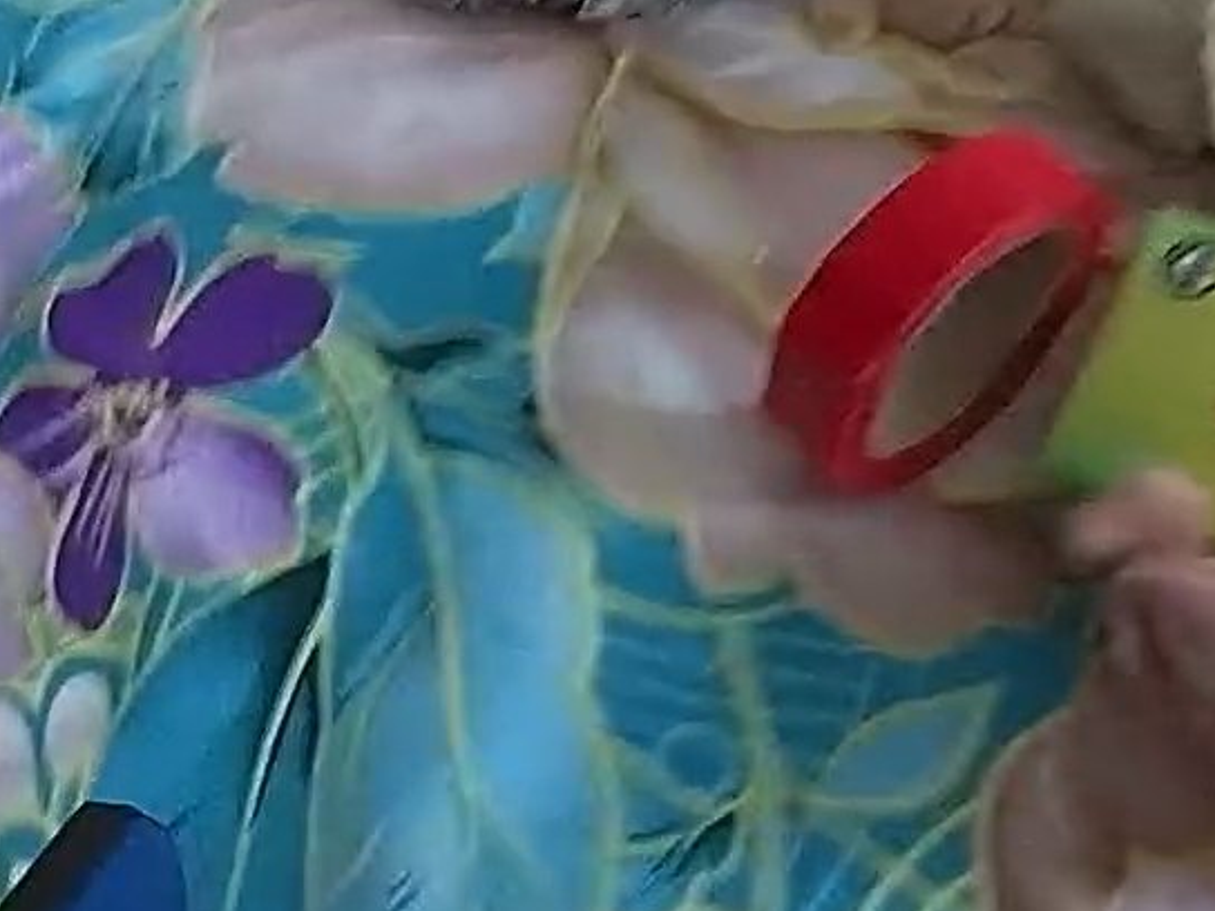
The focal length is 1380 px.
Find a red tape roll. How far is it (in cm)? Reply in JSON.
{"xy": [997, 193], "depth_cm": 17.7}
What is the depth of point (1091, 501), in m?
0.172
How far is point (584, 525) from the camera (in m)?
0.199
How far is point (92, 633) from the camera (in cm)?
18.4
